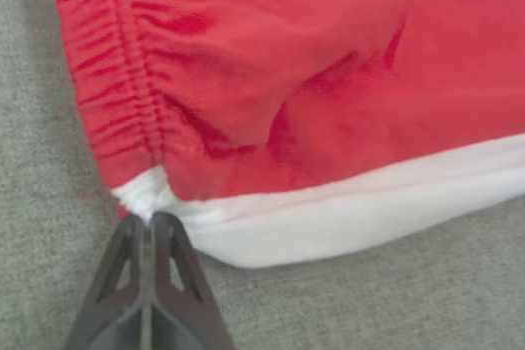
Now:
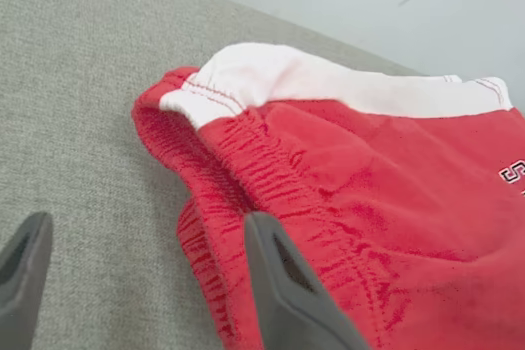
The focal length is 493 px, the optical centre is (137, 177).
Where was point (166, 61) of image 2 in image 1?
out of view
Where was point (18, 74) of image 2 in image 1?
out of view
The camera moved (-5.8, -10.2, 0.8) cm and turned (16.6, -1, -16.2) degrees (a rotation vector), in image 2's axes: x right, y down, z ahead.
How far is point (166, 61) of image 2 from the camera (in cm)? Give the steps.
Same point in image 1: out of view, so can't triangulate
Depth ~ 22.0 cm
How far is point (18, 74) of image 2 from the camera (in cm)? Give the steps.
Same point in image 1: out of view, so can't triangulate
Depth ~ 18.0 cm
